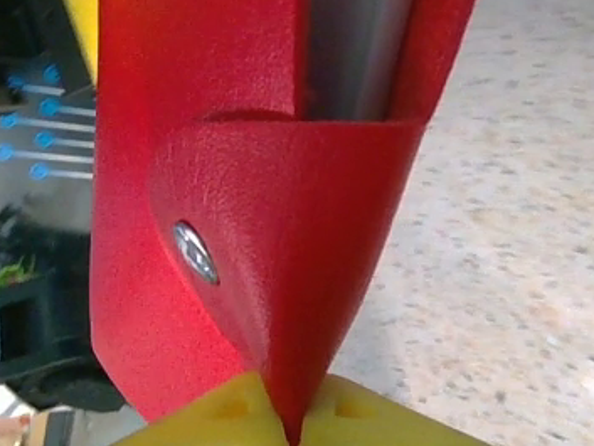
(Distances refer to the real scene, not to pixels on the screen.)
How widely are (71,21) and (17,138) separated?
0.498 metres

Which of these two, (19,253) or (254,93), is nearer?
(254,93)

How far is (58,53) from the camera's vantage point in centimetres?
25.1

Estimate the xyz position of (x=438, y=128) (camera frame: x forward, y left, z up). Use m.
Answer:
(0.319, -0.069, 0.046)

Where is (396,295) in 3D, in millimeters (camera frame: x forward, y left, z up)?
(340, -50, -36)

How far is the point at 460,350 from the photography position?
0.303 meters

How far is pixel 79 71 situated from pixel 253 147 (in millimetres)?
198

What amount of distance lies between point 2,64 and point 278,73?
209 millimetres

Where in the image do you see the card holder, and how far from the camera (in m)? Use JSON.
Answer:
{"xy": [249, 93], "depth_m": 0.079}

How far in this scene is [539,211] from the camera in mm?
269

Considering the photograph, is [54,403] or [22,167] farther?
[22,167]

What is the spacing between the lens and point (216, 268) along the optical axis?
8.6 centimetres

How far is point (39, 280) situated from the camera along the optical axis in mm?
437

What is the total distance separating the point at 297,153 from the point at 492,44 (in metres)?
0.248

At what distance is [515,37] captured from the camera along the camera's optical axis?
0.281m

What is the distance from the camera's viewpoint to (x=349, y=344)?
0.373m

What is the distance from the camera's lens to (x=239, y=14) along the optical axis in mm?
79

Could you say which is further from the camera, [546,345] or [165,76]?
[546,345]
